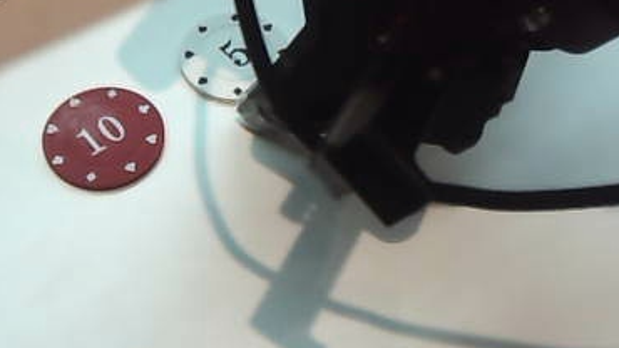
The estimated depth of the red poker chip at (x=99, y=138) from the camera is 24.3 cm.
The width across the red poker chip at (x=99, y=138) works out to 3.8 cm.
